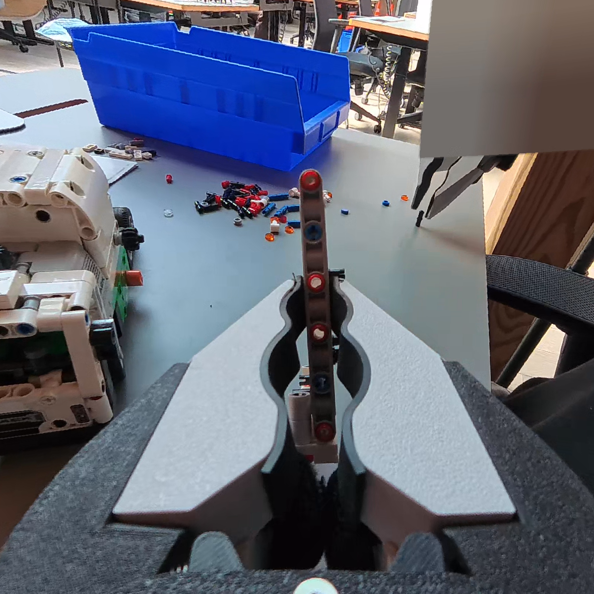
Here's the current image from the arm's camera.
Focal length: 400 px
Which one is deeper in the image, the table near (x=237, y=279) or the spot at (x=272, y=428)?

The table near (x=237, y=279), by depth.

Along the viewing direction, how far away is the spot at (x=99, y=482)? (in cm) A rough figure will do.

The spot at (x=99, y=482) sits about 7 centimetres away.

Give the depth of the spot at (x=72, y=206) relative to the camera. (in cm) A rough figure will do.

The camera is 19 centimetres from the spot at (x=72, y=206).

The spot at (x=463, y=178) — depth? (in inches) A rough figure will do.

Estimated at 15 inches.

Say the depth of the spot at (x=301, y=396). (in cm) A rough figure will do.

I'd say 13 centimetres.

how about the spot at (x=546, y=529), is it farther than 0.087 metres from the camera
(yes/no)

No

